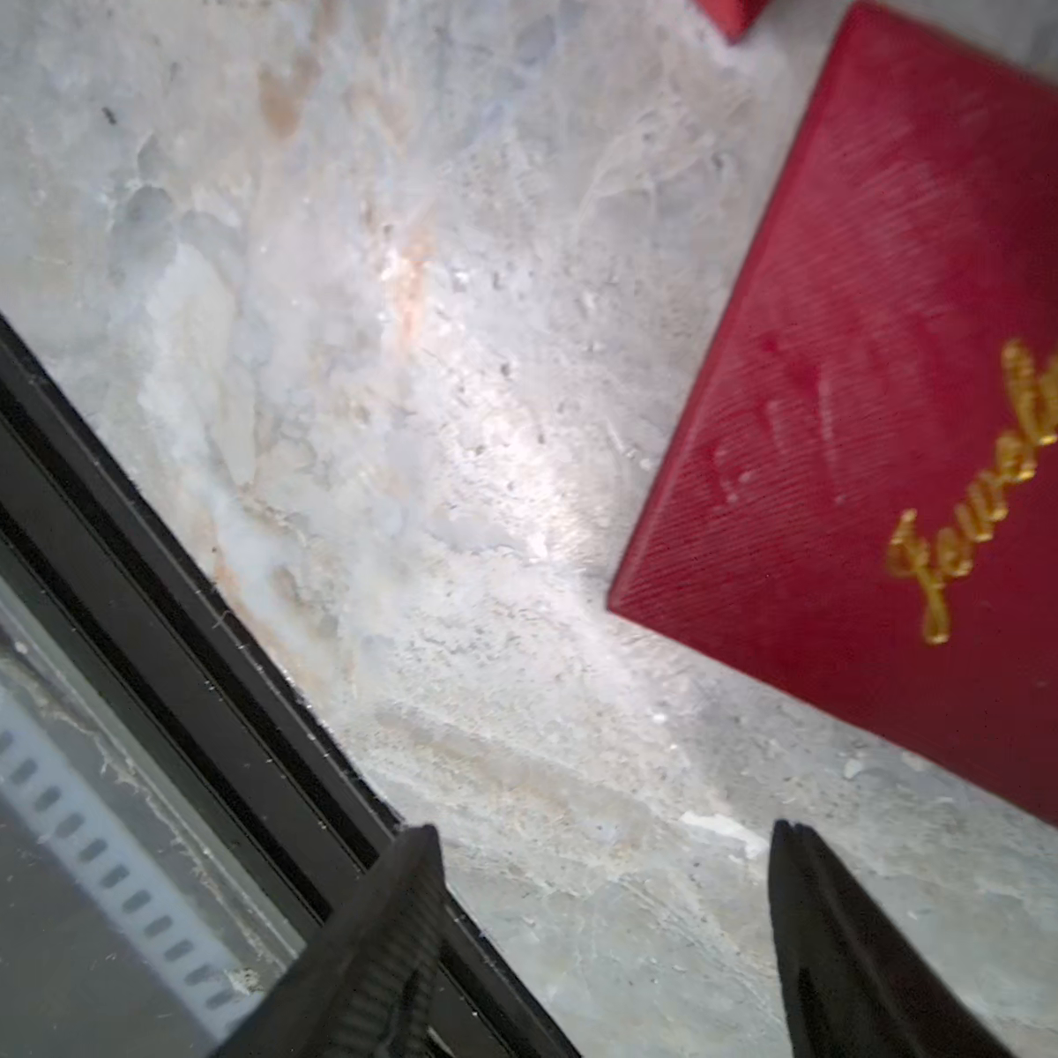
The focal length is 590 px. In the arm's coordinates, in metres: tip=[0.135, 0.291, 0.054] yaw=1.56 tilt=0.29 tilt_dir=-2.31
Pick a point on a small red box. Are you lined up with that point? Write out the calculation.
Small red box: pixel (1051, 435)
Going straight down, the gripper lands at: (642, 693)
Offset right in the picture: about 0.057 m
Offset up in the picture: about 0.065 m
Picture right, in the arm's axes = (cos(yaw), sin(yaw)) = (cos(1.56), sin(1.56)) = (0.011, 1.000)
Picture up, in the arm's axes = (-sin(yaw), cos(yaw)) = (-1.000, 0.011)
Move = offset right * picture right + offset up * picture up = 0.057 * (0.011, 1.000) + 0.065 * (-1.000, 0.011) = (-0.064, 0.058) m
Goal = tip + move = (0.135, 0.291) + (-0.064, 0.058) = (0.071, 0.349) m
Length of the move = sqrt((-0.064)^2 + 0.058^2) = 0.086 m
Lined up (within 0.02 m)? 0.086 >= 0.02, so no
